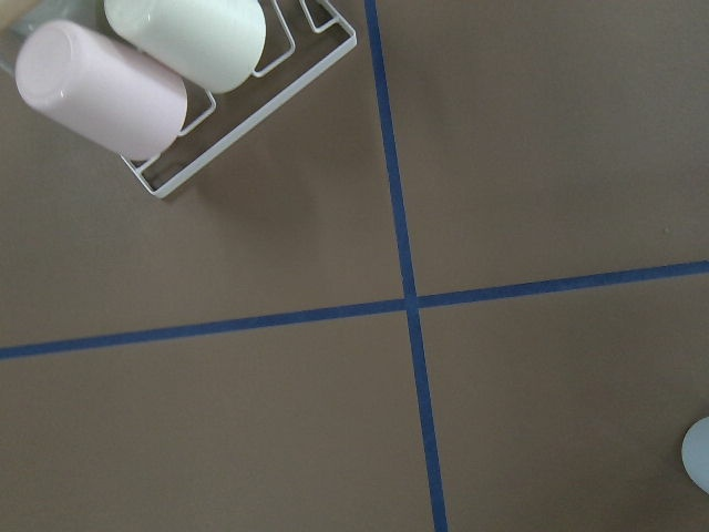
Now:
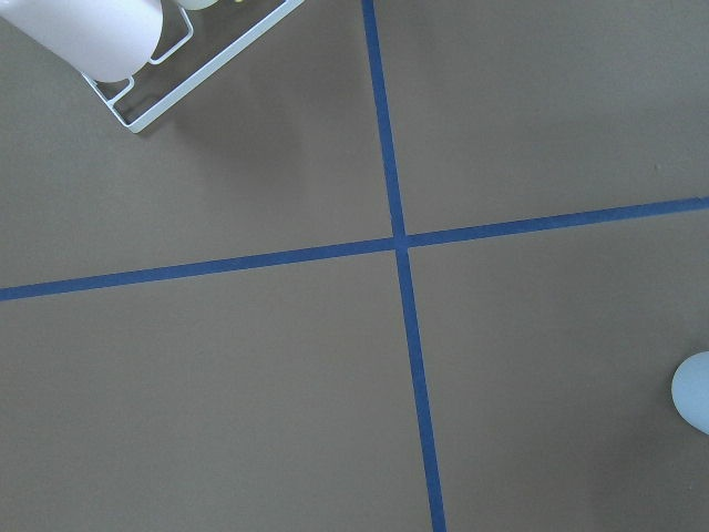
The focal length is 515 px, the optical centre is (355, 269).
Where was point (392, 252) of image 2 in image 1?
[403, 313]
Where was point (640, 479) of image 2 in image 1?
out of view
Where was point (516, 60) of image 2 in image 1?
[523, 127]
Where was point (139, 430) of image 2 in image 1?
[159, 484]
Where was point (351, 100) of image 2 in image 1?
[364, 166]
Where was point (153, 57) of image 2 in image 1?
[180, 129]
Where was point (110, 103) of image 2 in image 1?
[137, 171]
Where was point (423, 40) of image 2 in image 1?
[433, 109]
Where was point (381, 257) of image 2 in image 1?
[393, 318]
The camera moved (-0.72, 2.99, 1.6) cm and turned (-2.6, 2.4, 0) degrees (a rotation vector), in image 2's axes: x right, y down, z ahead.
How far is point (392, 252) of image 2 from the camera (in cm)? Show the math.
Same point in image 1: (403, 313)
Lens distortion: small
With the camera's turn undone = (403, 313) rotated by (2.6, -2.4, 0) degrees = (381, 289)
Disparity in y = 289 − 252 = 37 px
Pixels from centre = 289 − 269 = 20 px
Depth = (focal length × move down − pixels from centre × move ahead) ÷ disparity = (515 × 2.99 − 20 × 1.6) ÷ 37 = (1539.85 − 32) ÷ 37 = 1507.85 ÷ 37 = 40.8 cm
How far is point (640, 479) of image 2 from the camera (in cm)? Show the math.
Same point in image 1: out of view, so can't triangulate
Estimated depth ≈ 37.7 cm
